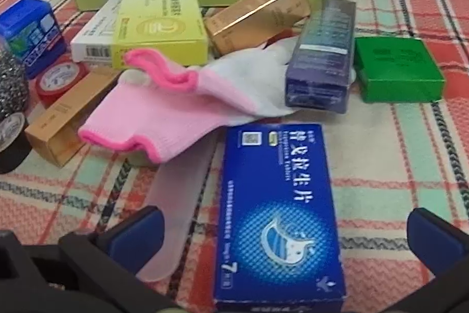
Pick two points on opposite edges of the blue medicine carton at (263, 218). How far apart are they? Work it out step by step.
Physical size: about 5.5 cm
Edges: (219, 218), (335, 218)
Apparent size = 335 - 219 = 116 px
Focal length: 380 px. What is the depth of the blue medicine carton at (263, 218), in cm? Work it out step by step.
Distance = focal length * physical size / apparent size = 380 * 5.5 / 116 = 18.0 cm
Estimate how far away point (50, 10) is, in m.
0.288
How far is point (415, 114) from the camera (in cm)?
26.1
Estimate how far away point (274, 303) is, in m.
0.142
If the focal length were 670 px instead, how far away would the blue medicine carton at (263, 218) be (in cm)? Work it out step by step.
Distance = focal length * physical size / apparent size = 670 * 5.5 / 116 = 31.8 cm
